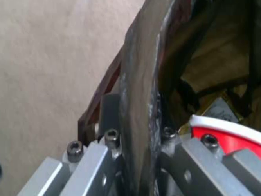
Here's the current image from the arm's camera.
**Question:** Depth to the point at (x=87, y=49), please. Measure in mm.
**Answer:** 504 mm

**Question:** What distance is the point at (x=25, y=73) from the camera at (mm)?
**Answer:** 433 mm

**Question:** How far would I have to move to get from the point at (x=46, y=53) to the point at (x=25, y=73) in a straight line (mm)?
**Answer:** 66 mm

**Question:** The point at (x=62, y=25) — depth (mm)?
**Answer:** 529 mm

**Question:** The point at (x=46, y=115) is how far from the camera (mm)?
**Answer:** 412 mm

